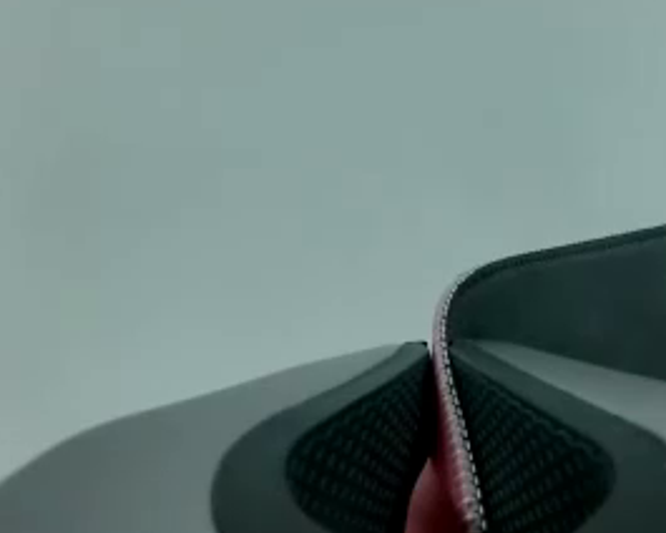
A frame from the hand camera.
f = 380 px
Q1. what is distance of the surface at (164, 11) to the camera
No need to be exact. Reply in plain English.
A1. The estimated depth of the surface at (164, 11) from the camera is 534 mm.

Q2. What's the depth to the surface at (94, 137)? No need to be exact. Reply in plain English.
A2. From the viewpoint of this photo, the surface at (94, 137) is 518 mm away.

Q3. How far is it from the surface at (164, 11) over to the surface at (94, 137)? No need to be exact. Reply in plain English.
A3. The Euclidean distance from the surface at (164, 11) to the surface at (94, 137) measures 236 mm.

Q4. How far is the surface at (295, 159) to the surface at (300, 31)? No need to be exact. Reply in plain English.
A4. The direct distance between the surface at (295, 159) and the surface at (300, 31) works out to 222 mm.

